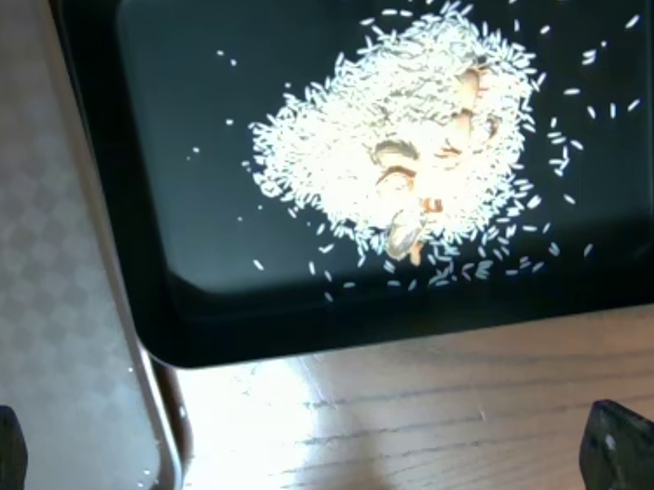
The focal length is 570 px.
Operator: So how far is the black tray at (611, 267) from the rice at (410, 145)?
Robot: 126mm
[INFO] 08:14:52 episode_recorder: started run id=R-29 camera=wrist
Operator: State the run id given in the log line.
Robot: R-29
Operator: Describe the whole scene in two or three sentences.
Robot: A pile of white, rice-like grains sits in a dark container, with some orange and brownish pieces mixed in and loose grains scattered around it. The container is on a wood-grain surface, beside a grey metallic-looking tray or panel. Dark gripper parts show at the lower corners, and bright light washes out part of the pile.
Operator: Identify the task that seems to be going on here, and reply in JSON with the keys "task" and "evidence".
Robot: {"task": "possibly picking out or handling items mixed with small white grains", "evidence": "parts of a gripper are at the edge of the view, facing a pile of grains with orange-brown pieces in it"}
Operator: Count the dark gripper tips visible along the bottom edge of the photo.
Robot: Two
